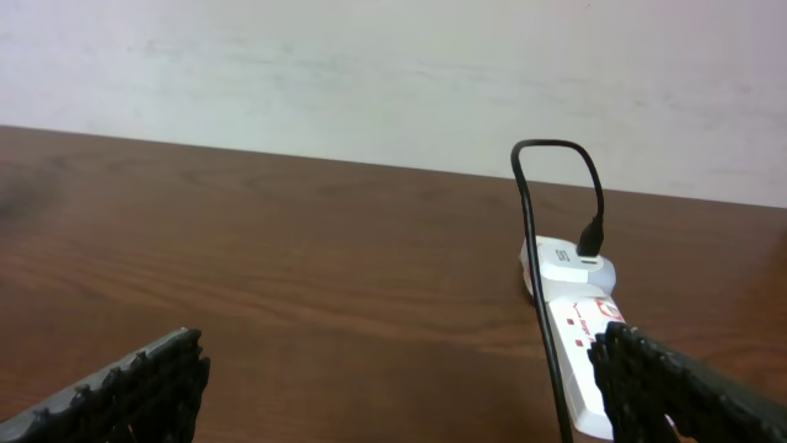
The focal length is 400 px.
Please determine whether the black plug at (592, 239) exceeds 10cm in straight-line distance from the gripper's fingertips.
Yes
To back off from the white adapter at (578, 277), should the gripper slide right or left?
Left
